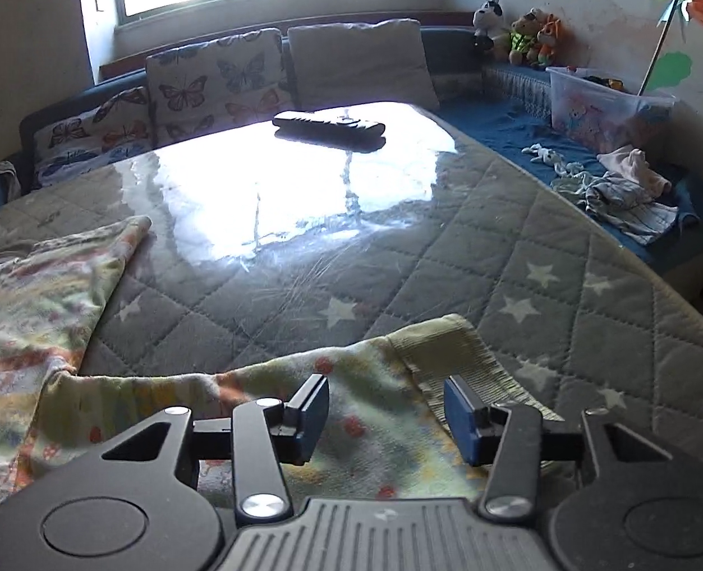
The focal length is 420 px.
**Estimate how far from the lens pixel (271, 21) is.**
212.8 cm.

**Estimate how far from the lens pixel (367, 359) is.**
18.3 cm.

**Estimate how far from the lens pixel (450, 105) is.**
168.5 cm.

